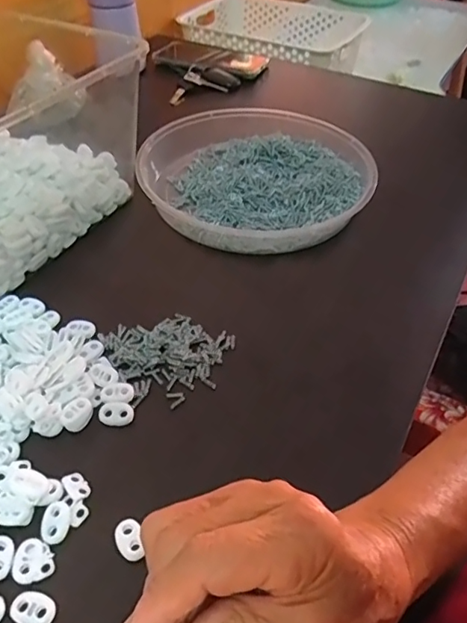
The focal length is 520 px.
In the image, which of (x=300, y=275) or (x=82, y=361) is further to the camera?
(x=300, y=275)

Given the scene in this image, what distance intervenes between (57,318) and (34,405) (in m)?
0.092

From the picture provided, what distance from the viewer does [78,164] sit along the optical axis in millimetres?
507

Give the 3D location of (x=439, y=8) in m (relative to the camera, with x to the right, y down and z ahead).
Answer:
(0.536, -0.787, 1.343)

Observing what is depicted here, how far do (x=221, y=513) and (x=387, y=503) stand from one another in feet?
0.322

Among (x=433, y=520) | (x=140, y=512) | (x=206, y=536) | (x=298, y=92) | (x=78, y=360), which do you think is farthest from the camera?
(x=298, y=92)

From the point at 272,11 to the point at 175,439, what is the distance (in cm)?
98.2

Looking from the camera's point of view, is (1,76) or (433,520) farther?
(1,76)

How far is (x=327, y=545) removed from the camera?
0.189 metres

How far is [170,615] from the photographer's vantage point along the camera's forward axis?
18.6 centimetres

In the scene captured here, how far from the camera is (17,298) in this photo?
0.419 m

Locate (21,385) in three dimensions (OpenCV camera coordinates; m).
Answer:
(-0.138, 0.048, 0.337)

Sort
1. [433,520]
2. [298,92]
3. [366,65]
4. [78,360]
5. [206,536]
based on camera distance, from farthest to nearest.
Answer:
1. [366,65]
2. [298,92]
3. [78,360]
4. [433,520]
5. [206,536]

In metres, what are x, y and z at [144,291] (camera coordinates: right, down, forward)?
(-0.074, -0.017, 0.431)

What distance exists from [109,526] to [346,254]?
29.7cm

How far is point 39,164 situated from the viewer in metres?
0.490

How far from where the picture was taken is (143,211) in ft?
1.687

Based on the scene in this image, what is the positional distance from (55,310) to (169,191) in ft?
0.625

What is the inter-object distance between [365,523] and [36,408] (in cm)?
20.8

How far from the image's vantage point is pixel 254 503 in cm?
20.7

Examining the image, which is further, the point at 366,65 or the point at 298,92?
the point at 366,65

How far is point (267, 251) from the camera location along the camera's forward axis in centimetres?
46.9

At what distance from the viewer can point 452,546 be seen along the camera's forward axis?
24.7cm
